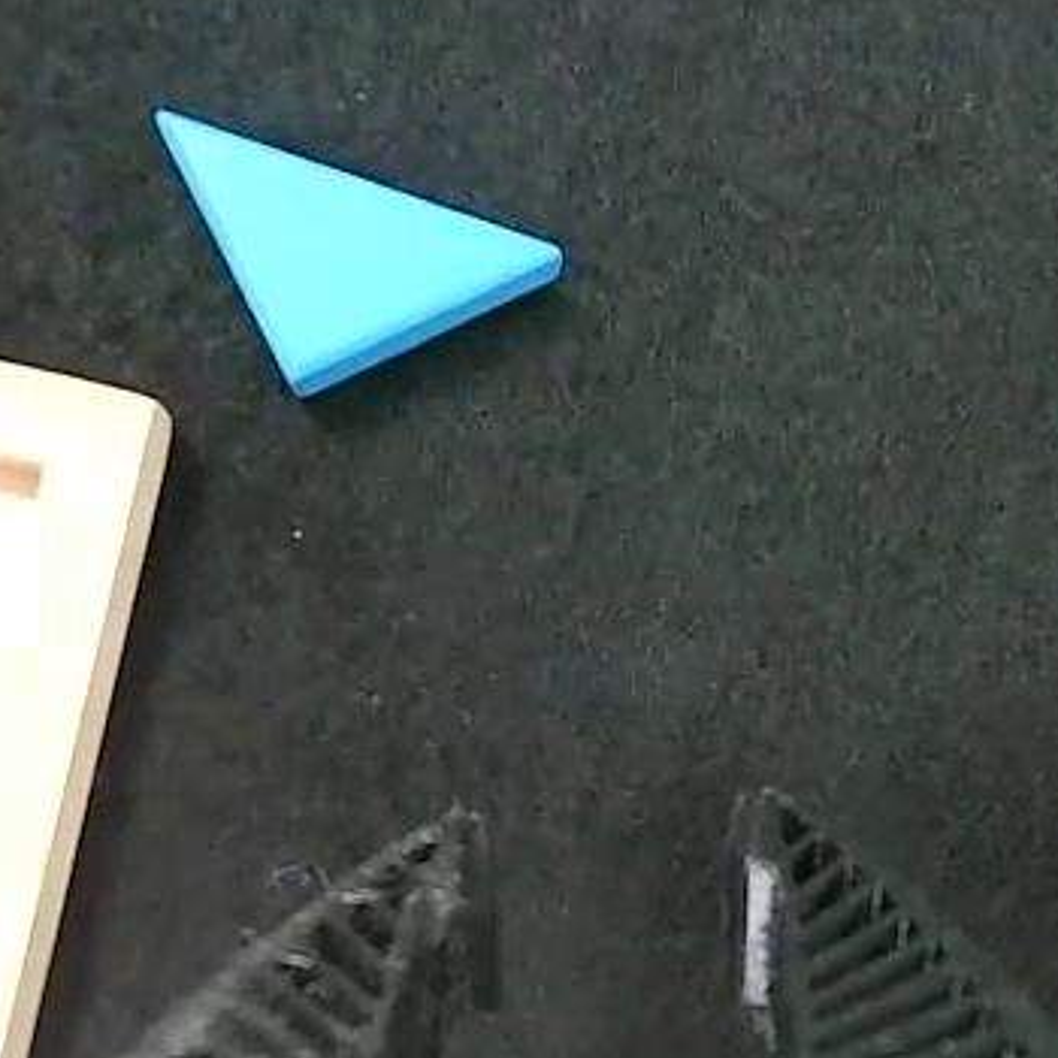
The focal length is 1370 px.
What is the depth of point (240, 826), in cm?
15.4
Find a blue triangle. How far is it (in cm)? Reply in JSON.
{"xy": [352, 249], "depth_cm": 15.4}
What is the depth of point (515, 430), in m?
0.162
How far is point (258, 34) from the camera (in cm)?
16.4
